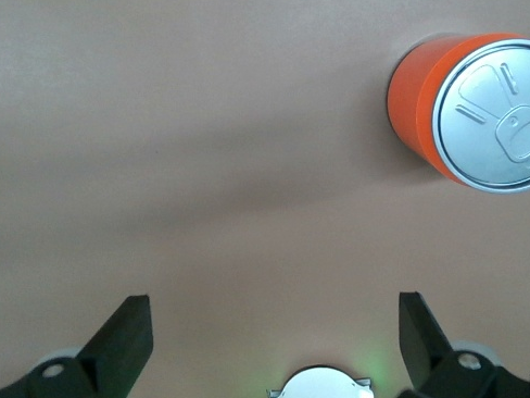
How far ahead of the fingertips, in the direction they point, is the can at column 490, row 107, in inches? about 10.9 in
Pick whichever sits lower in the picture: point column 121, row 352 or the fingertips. point column 121, row 352
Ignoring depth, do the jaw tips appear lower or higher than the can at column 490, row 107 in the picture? lower
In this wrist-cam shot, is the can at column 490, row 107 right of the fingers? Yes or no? yes
